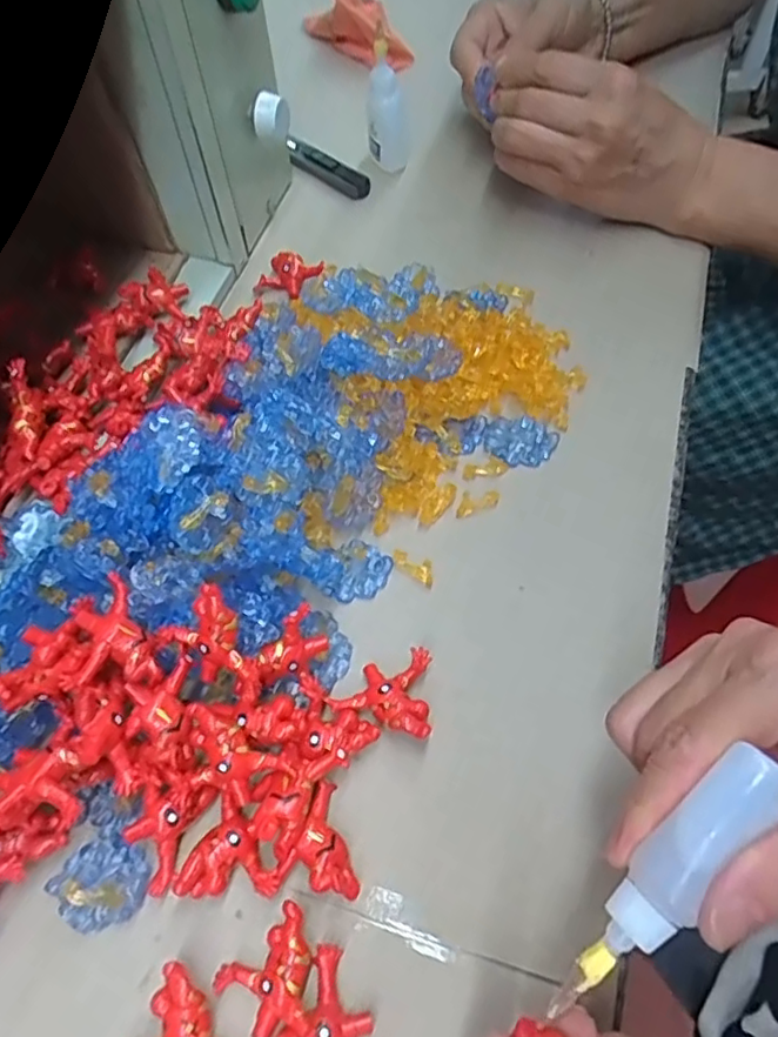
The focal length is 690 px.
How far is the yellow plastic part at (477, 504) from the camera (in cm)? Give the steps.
Endpoints: (456, 511), (499, 496)
True size ~ 2.4 cm
Size in the image = sqrt((499 - 456)**2 + (511 - 496)**2) = 46 px
Depth = focal length * true size / size in the image = 690 * 2.4 / 46 = 36.0 cm
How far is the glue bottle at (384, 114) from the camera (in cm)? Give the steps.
Endpoints: (383, 37), (389, 174)
True size ~ 9.2 cm
Size in the image = sqrt((389 - 383)**2 + (174 - 37)**2) = 137 px
Depth = focal length * true size / size in the image = 690 * 9.2 / 137 = 46.3 cm
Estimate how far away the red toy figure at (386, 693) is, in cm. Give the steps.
Endpoints: (328, 704), (428, 704)
True size ~ 4.4 cm
Size in the image = 428 - 328 = 100 px
Depth = focal length * true size / size in the image = 690 * 4.4 / 100 = 30.4 cm
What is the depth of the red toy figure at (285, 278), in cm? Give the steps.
Endpoints: (254, 291), (324, 263)
True size ~ 4.7 cm
Size in the image = sqrt((324 - 254)**2 + (291 - 263)**2) = 75 px
Depth = focal length * true size / size in the image = 690 * 4.7 / 75 = 43.2 cm
